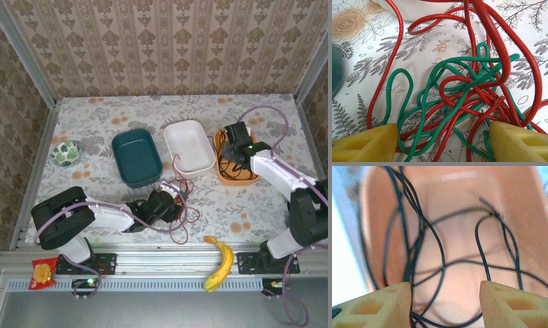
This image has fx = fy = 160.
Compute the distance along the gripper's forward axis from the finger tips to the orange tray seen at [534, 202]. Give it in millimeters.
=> 77 mm
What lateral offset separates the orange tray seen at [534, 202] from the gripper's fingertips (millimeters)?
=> 85 mm right
